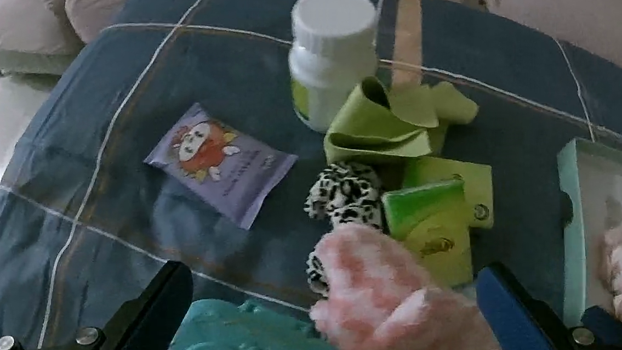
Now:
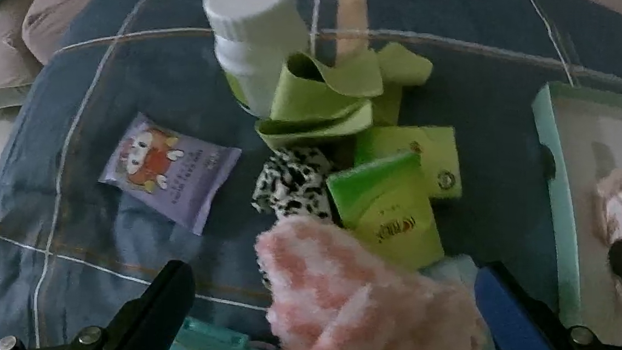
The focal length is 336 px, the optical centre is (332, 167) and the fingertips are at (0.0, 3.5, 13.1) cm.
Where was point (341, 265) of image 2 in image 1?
[395, 271]
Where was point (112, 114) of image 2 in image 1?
[167, 99]
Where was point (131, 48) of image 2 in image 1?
[191, 39]
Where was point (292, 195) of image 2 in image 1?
[350, 205]
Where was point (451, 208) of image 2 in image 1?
[481, 237]
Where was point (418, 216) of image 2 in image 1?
[457, 239]
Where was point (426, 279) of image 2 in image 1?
[458, 295]
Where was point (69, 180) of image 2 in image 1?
[112, 155]
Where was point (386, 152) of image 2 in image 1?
[431, 179]
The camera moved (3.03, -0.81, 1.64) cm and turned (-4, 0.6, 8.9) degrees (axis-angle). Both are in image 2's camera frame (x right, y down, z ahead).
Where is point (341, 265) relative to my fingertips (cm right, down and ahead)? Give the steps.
Same point in image 1: (395, 271)
Lens distortion: small
Without the rotation = (395, 271) rotated by (4, -0.6, -8.9) degrees = (404, 235)
Parallax in x = 404 − 341 = 63 px
Pixels from centre = 404 − 332 = 72 px
Depth = (focal length × move right − pixels from centre × move ahead) / parallax = (336 × 3.03 − 72 × 1.64) / 63 = (1018.08 − 118.08) / 63 = 900 / 63 = 14.3 cm
Right of the camera = (x − centre x) × depth / focal length = (341 − 332) × 14.3 / 336 = 0.4 cm
Down from the camera = (y − centre y) × depth / focal length = (265 − 167) × 14.3 / 336 = 4.2 cm
From the fingertips = (right, down, depth) − fingertips = (0.4, 4.2, 14.3) − (0.0, 3.5, 13.1) = (0.4, 0.7, 1.2) cm
Is that point where the fingertips would close? maybe
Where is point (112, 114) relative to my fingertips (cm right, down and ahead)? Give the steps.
Same point in image 1: (167, 99)
Lens distortion: too large to triangulate
Depth by eye ≈ 22.6 cm
Right of the camera ≈ -17.7 cm
Down from the camera ≈ -4.2 cm
From the fingertips = (right, down, depth) − fingertips = (-17.7, -4.2, 22.6) − (0.0, 3.5, 13.1) = (-17.7, -7.7, 9.5) cm
Is that point where the fingertips would close? no
